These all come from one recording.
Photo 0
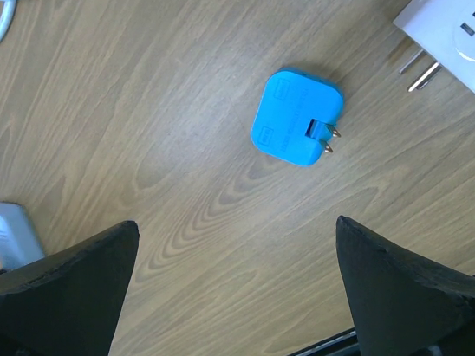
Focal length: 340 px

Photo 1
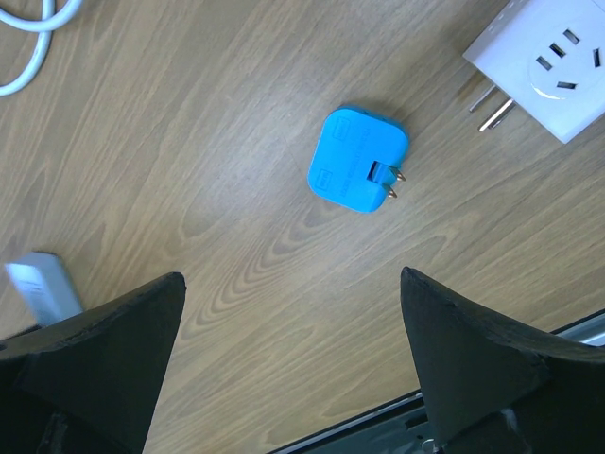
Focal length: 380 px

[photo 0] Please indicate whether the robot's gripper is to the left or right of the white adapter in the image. left
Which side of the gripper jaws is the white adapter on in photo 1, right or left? right
